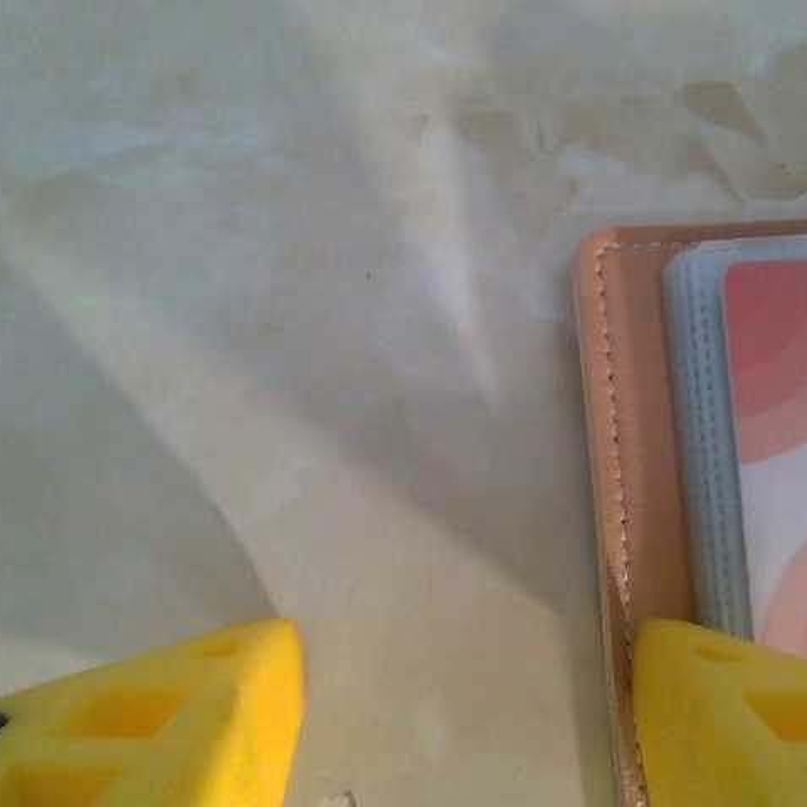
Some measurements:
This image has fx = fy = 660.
[request] What is the projected distance from the fingertips to the tan card holder near 646,584 along the approach direction?
[reply] about 0.5 centimetres
[request] teleop check: sideways distance from claw to the tan card holder near 646,584?
[reply] 2.6 centimetres to the right
